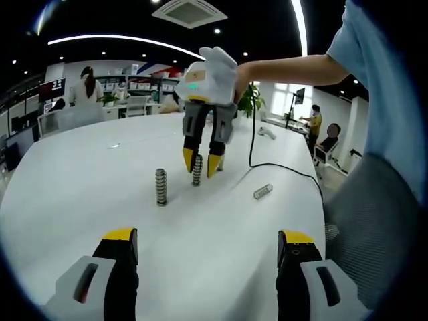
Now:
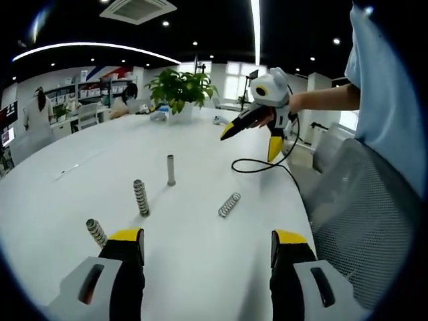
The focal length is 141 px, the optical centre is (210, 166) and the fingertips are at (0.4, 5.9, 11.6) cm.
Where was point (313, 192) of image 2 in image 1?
[333, 201]
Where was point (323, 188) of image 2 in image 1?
[341, 197]
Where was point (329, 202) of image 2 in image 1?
[344, 210]
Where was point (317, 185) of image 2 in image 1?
[337, 195]
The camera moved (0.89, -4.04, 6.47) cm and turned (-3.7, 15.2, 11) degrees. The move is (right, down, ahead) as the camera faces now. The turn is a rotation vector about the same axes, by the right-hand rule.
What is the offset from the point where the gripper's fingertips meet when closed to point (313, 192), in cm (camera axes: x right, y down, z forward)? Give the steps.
Same point in image 1: (333, 201)
Lens distortion: too large to triangulate
Depth by eye: about 23.0 cm
Right of the camera: about 21.4 cm
Down from the camera: about 5.5 cm
From the fingertips = (right, down, depth) - fingertips = (21.4, 5.5, 23.0) - (0.4, 5.9, 11.6) = (21.0, -0.4, 11.4) cm
Between the fingers? no
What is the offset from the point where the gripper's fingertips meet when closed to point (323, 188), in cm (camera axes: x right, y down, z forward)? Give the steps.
Same point in image 1: (341, 197)
Lens distortion: too large to triangulate
Depth by eye: about 21.1 cm
Right of the camera: about 22.4 cm
Down from the camera: about 4.4 cm
From the fingertips = (right, down, depth) - fingertips = (22.4, 4.4, 21.1) - (0.4, 5.9, 11.6) = (22.0, -1.5, 9.5) cm
Between the fingers? no
